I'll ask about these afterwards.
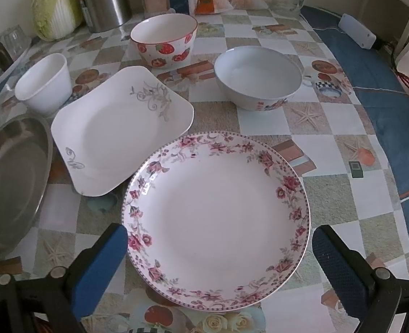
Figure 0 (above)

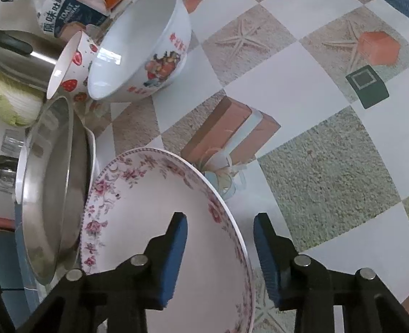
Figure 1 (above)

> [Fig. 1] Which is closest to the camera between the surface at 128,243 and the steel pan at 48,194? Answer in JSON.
{"value": "surface at 128,243"}
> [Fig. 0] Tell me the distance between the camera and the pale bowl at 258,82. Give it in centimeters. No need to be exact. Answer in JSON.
{"value_cm": 29}
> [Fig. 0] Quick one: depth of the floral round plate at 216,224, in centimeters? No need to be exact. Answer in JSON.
{"value_cm": 22}
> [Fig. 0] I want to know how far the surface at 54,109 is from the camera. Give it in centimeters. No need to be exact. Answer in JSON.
{"value_cm": 31}
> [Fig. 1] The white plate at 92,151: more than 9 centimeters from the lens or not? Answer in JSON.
{"value": true}
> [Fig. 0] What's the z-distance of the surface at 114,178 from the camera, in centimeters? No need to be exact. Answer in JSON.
{"value_cm": 23}
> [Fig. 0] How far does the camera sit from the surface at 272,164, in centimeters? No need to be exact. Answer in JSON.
{"value_cm": 23}
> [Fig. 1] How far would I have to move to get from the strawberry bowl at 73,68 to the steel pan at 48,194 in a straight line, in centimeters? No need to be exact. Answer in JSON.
{"value_cm": 18}
